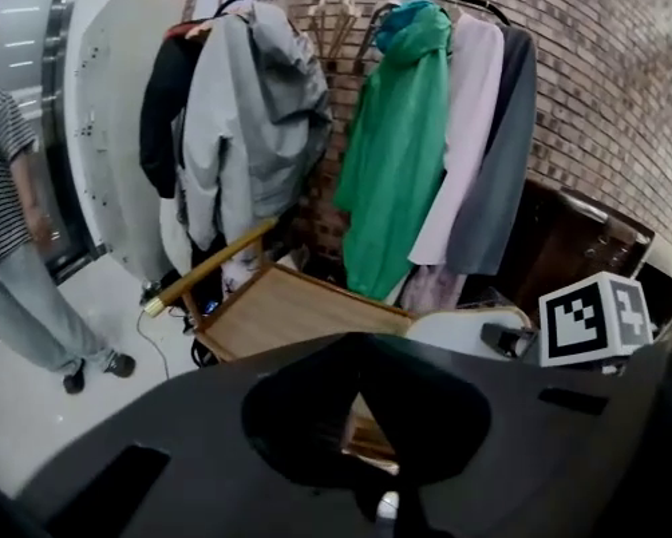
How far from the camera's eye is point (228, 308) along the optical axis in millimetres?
478

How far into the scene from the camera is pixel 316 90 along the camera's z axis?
0.54 metres

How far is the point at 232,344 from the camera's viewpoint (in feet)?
1.36

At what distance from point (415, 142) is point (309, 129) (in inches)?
20.24

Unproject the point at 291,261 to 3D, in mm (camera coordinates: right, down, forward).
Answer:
(-198, -30, 888)

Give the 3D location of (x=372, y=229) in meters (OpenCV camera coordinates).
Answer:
(0.081, -0.087, 0.432)

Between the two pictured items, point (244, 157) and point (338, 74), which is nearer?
point (244, 157)

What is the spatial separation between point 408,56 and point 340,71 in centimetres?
46.3

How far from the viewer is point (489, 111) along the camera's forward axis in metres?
0.23

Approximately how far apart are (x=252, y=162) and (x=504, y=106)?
0.64m

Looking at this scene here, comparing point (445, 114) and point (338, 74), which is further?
point (338, 74)

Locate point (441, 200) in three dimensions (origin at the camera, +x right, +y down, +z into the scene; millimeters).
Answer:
(195, -126, 330)

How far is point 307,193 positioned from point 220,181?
1.583ft

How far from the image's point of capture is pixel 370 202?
16.14 inches

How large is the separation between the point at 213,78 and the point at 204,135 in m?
0.14

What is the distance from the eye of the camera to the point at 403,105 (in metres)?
0.28

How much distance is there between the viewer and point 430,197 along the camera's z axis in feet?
1.15

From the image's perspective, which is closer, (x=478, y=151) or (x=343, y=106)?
(x=478, y=151)

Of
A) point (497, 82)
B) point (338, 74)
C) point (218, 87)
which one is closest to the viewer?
point (497, 82)

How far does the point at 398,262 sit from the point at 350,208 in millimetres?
381

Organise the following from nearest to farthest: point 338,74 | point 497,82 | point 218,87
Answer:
point 497,82 → point 218,87 → point 338,74

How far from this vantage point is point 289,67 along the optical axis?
0.41 meters

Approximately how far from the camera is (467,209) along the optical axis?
12.93 inches
